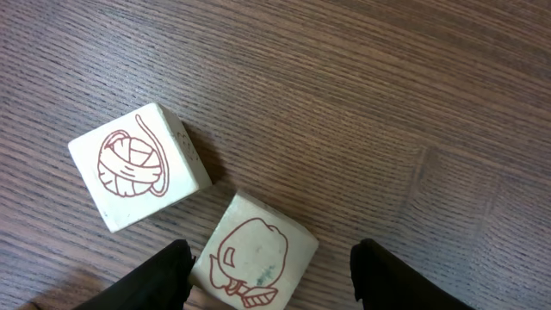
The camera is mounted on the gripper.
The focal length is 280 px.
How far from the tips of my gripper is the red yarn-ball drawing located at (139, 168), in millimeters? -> approx. 51mm
